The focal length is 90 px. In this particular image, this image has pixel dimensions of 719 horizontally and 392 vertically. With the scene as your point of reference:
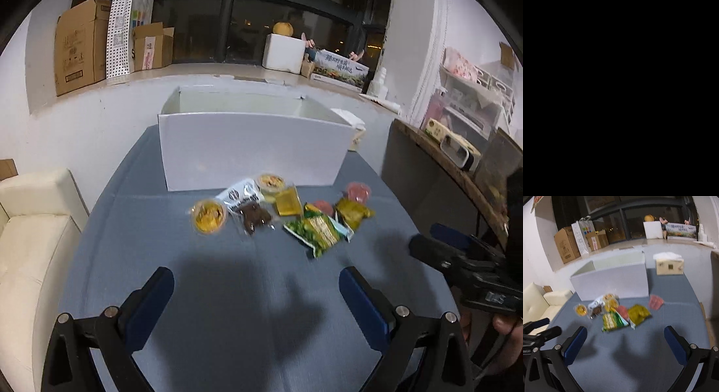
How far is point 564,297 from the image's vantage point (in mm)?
813

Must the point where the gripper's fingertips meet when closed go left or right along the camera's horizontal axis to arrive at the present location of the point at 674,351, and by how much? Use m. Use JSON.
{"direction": "right", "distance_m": 0.046}

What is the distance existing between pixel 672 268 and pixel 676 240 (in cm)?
41.1

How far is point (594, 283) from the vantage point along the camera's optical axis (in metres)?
0.31

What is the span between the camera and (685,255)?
0.42 metres

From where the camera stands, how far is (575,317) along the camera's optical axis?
0.31 metres

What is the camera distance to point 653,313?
0.784 ft

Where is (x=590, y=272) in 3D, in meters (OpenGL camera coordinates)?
(-0.097, 0.069, -0.282)

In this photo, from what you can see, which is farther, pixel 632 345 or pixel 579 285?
pixel 579 285

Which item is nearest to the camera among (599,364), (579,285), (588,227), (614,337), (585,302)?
(599,364)

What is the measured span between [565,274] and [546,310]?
2.344 feet

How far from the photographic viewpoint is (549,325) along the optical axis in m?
0.31

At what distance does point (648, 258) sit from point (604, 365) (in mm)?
545

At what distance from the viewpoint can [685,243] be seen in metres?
0.42

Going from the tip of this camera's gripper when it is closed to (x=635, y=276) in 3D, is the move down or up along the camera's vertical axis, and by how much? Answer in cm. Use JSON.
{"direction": "up", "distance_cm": 9.7}

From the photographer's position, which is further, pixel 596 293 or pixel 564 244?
pixel 564 244

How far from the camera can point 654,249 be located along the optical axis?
1.519 feet

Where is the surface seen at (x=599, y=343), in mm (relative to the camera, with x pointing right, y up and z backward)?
(-55, -123, -205)

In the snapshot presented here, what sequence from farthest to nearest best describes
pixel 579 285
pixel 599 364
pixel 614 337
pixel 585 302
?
pixel 585 302 > pixel 579 285 > pixel 614 337 > pixel 599 364

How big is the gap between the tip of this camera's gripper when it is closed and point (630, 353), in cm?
9.3

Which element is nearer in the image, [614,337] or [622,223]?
[614,337]

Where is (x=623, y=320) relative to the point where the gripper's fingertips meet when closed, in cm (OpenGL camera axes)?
(0.0, -1.9, -9.3)

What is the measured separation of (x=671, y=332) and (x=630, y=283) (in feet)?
0.71

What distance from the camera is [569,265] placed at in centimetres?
68.1

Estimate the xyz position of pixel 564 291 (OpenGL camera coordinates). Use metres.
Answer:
(-0.597, 0.037, -0.855)

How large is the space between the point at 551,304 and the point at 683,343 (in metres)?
1.44

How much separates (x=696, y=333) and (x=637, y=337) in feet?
0.50
